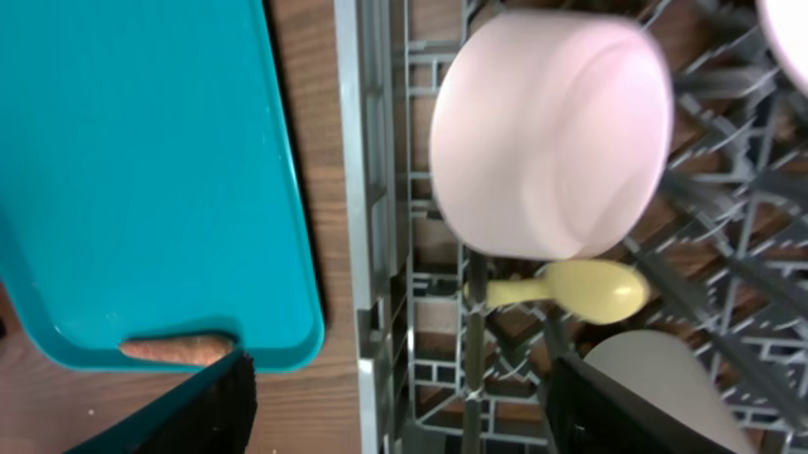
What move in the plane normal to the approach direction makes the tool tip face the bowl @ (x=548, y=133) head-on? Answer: Relative to where the gripper currently aims, the bowl @ (x=548, y=133) lies 5.2 cm right and 4.1 cm up.
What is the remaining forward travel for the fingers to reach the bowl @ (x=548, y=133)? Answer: The gripper's remaining advance to be level with the bowl @ (x=548, y=133) is 7.2 cm.
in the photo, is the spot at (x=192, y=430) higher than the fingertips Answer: No.
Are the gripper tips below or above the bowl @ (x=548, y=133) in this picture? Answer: In the picture, the gripper tips are below the bowl @ (x=548, y=133).
